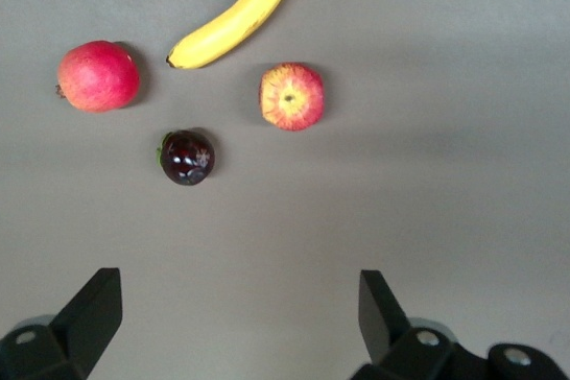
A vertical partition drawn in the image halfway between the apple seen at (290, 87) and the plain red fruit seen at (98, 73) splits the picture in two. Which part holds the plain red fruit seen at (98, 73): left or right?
Left.
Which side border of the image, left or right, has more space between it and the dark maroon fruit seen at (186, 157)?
Right.
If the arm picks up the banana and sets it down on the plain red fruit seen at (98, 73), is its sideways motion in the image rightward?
No.
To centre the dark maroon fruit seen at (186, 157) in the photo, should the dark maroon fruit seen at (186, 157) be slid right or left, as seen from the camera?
Right.
